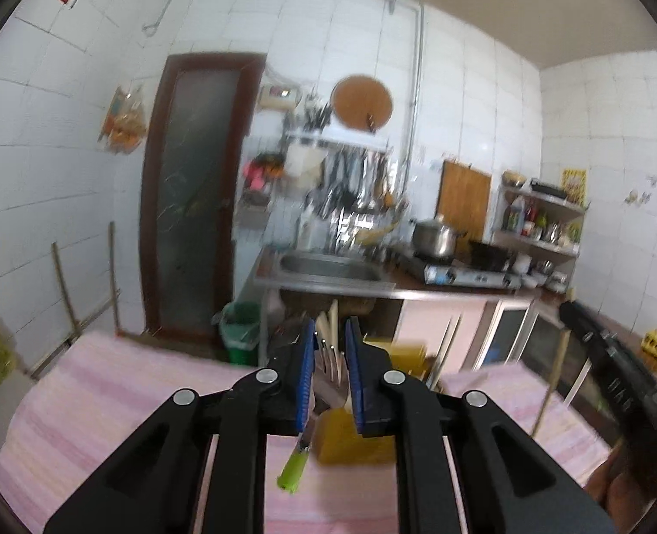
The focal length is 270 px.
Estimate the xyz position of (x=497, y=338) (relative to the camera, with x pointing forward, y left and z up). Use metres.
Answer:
(1.279, -0.962, -0.415)

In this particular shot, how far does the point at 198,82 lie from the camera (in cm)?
117.8

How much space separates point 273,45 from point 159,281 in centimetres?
163.2

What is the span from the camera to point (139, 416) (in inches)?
10.94

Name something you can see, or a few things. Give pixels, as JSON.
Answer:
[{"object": "counter", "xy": [99, 400]}, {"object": "mustard-yellow perforated utensil holder", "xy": [356, 431]}]

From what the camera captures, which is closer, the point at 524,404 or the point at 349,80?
the point at 524,404

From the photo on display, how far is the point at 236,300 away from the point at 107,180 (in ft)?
3.765

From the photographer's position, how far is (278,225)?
58.31 inches

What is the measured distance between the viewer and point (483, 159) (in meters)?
1.566

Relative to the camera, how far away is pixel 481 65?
4.447 ft

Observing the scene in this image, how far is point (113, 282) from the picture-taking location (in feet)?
4.518

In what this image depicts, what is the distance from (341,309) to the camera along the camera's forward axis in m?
1.143

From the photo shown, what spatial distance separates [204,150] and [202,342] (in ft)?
4.042

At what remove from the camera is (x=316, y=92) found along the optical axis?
129.6cm

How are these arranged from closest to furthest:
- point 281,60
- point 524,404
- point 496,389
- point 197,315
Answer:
1. point 524,404
2. point 496,389
3. point 281,60
4. point 197,315

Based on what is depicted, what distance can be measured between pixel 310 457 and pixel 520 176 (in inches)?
80.24

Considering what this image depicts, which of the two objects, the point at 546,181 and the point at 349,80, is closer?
the point at 349,80

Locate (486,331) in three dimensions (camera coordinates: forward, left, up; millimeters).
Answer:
(1253, -857, -354)
